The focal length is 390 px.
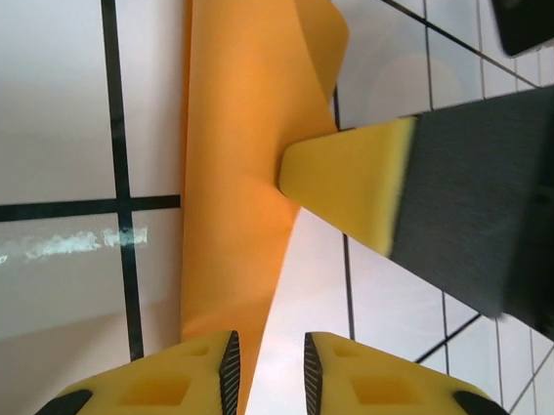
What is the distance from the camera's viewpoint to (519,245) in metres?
0.090

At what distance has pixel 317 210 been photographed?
11.1cm

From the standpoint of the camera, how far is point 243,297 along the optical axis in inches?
5.01

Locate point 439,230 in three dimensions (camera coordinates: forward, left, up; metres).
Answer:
(0.093, -0.039, -0.006)

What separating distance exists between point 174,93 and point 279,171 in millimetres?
44

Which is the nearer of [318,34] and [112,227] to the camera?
[112,227]

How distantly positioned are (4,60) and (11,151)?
0.021 m

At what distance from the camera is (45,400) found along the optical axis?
0.292 ft

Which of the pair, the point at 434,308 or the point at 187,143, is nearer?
the point at 187,143

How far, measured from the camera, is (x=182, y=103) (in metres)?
0.118

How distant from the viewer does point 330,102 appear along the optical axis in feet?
0.558

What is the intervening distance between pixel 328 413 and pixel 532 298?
0.061 meters

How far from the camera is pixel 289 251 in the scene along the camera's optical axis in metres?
0.149

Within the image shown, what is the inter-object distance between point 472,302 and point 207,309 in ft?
0.240

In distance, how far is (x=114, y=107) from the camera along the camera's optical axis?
10.3cm

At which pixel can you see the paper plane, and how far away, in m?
[240,118], 0.124 m

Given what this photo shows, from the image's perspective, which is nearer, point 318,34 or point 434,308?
point 318,34

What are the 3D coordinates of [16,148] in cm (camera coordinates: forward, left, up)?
(8.6, 6.0, 1.3)
